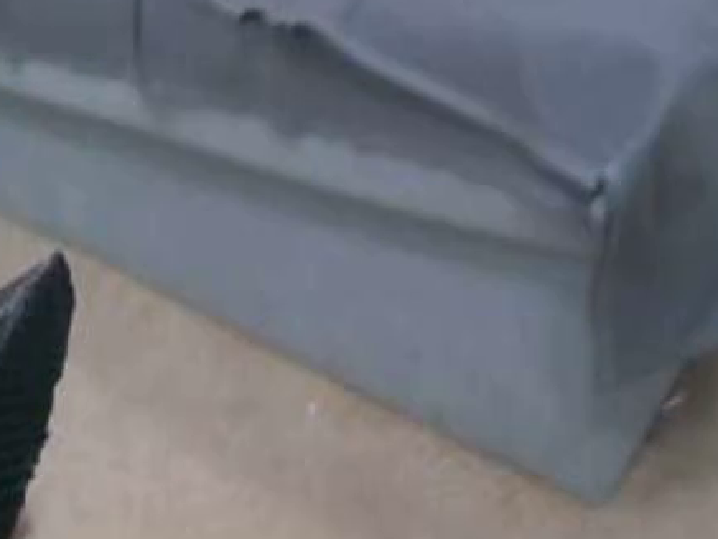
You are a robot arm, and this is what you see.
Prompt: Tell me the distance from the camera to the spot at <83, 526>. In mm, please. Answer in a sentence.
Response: It's roughly 653 millimeters from the lens.

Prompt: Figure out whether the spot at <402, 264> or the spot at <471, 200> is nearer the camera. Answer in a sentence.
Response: I'd say the spot at <471, 200>.

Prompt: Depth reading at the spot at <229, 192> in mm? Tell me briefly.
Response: 705 millimeters or so.

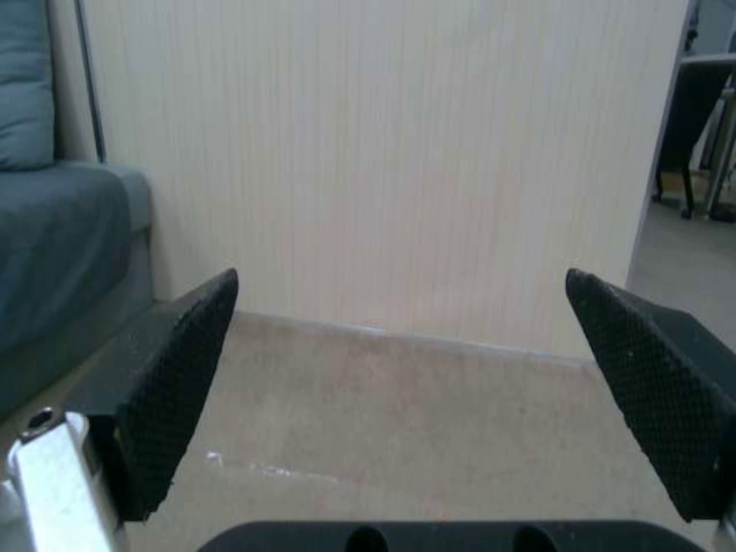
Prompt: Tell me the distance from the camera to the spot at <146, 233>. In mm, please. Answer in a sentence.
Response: It's roughly 1005 millimeters from the lens.

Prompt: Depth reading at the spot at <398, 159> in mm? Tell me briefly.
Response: 878 millimeters or so.

